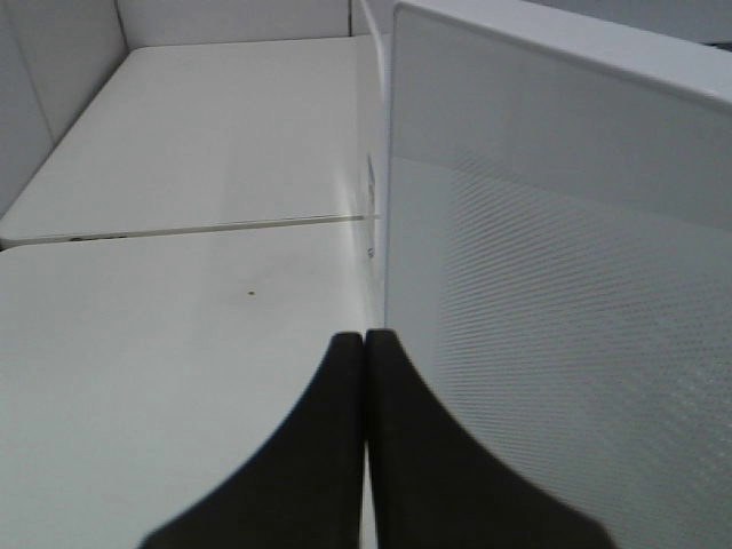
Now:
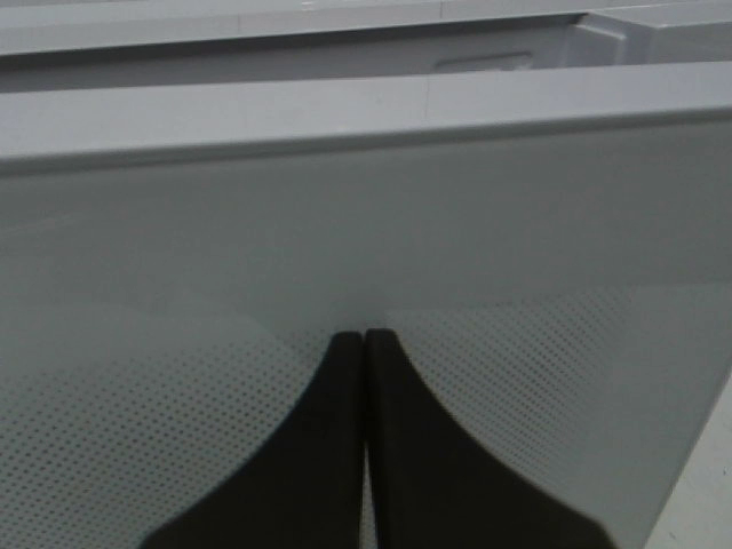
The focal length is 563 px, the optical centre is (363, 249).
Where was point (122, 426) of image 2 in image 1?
out of view
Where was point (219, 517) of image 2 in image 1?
on the gripper
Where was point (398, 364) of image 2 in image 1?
on the gripper
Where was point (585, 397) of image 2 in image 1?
out of view
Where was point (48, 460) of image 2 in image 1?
out of view
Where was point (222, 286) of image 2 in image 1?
out of view
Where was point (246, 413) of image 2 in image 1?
out of view
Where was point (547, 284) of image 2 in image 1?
out of view
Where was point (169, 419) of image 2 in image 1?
out of view
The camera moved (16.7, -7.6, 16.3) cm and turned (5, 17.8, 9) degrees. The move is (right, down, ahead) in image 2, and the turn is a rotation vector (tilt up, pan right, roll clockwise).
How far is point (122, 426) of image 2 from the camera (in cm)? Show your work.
Match in image 1: out of view, so can't triangulate
Estimated depth ≈ 11.9 cm
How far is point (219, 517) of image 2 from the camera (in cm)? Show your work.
Match in image 1: it moves with the camera, so can't triangulate
Estimated depth ≈ 6.1 cm
